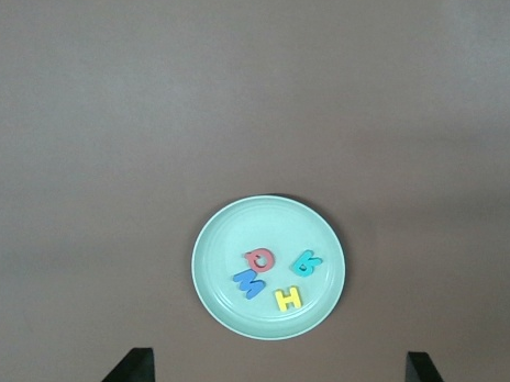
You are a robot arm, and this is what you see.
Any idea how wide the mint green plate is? ~0.201 metres
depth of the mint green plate ~0.562 metres
